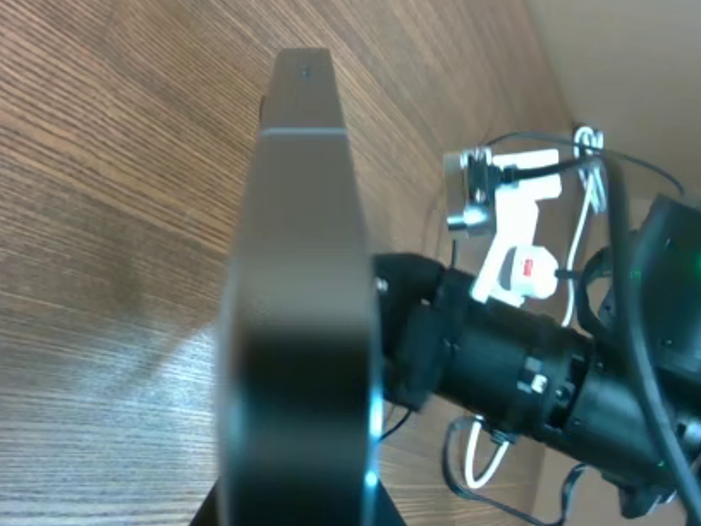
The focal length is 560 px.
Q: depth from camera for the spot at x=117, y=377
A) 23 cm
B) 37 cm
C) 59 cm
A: A) 23 cm
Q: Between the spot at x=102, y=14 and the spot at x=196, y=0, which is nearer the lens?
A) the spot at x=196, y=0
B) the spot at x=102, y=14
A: B) the spot at x=102, y=14
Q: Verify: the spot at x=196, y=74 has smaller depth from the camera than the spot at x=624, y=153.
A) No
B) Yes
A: B) Yes
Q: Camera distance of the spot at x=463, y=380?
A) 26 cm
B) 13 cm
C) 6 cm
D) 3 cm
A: A) 26 cm
